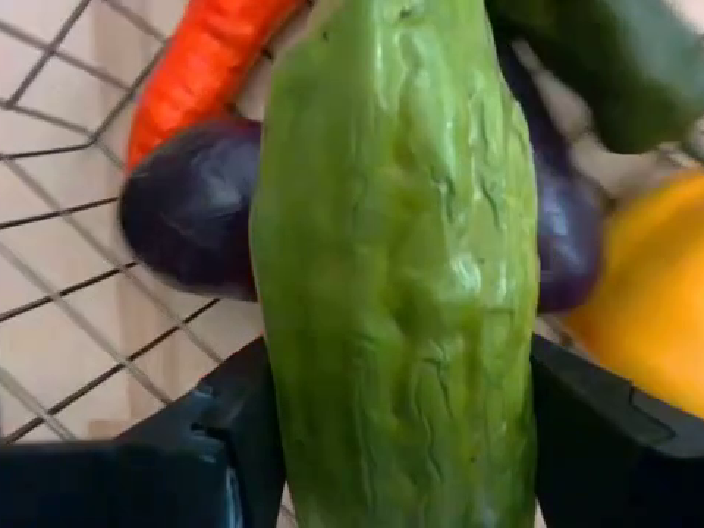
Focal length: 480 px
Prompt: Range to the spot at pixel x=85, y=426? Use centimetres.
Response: 23.0 centimetres

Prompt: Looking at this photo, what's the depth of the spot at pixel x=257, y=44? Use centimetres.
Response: 16.2 centimetres

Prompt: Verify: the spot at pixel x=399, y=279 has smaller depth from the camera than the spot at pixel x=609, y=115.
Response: Yes

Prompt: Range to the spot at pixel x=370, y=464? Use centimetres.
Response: 6.9 centimetres

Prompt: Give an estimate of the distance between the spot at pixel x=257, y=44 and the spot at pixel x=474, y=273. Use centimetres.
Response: 13.2 centimetres

